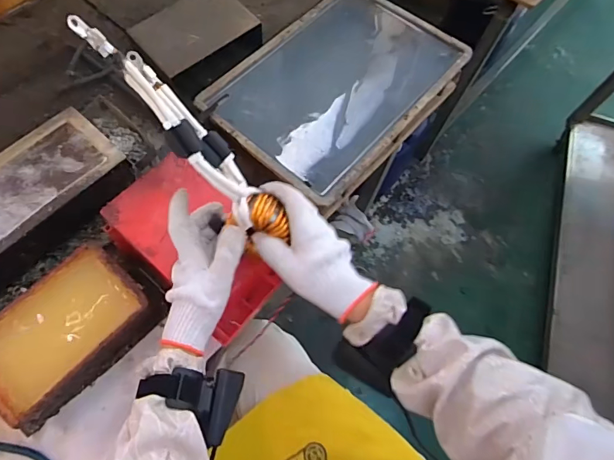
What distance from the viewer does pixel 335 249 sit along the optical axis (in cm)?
42.3

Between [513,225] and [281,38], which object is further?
[513,225]

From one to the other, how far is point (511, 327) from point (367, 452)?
1.223 m

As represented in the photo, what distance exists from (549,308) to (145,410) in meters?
1.378

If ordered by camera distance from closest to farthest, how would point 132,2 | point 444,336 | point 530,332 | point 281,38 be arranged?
point 444,336 < point 281,38 < point 132,2 < point 530,332

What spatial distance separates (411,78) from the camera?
35.05 inches

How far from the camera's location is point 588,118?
1746 mm

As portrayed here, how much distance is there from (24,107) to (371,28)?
0.709 m

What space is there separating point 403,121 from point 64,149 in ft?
1.752

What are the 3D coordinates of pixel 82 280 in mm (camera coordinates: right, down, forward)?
(-297, 66, 542)

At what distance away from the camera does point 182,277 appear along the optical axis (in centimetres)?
44.5

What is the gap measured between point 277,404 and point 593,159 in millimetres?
1674

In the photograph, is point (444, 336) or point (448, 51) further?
point (448, 51)

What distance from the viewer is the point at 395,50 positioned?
2.893 feet

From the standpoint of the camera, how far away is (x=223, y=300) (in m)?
0.433

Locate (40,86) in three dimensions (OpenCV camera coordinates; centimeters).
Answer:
(-50.1, -26.9, 73.8)

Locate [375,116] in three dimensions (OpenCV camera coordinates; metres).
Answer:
(0.158, -0.268, 0.978)

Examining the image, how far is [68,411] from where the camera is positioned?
0.539 m

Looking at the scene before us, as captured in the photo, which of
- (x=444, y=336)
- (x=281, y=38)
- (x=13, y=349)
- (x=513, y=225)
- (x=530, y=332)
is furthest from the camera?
(x=513, y=225)

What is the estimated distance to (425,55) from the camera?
2.781ft

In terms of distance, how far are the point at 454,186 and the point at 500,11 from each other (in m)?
0.748

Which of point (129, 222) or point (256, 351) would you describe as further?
point (256, 351)

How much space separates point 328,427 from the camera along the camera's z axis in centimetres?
55.7
